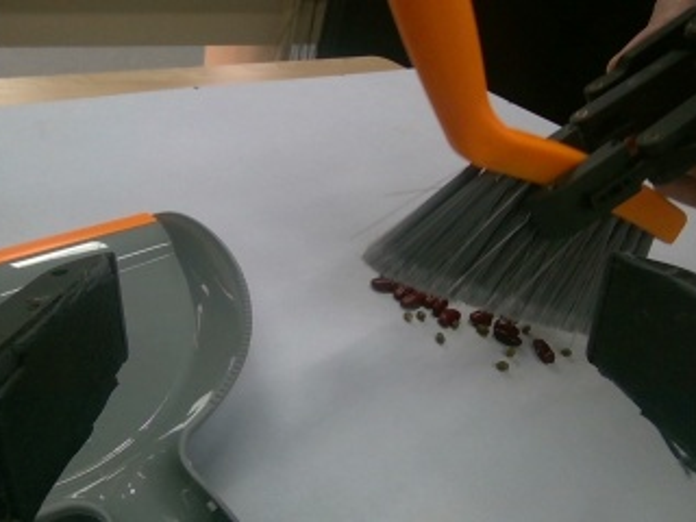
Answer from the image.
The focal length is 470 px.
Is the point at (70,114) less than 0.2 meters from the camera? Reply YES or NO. NO
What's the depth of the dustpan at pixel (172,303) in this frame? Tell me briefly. 0.220 meters, roughly.
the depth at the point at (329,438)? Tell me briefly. Looks like 0.189 meters.
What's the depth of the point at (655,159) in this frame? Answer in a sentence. Its depth is about 0.180 meters.
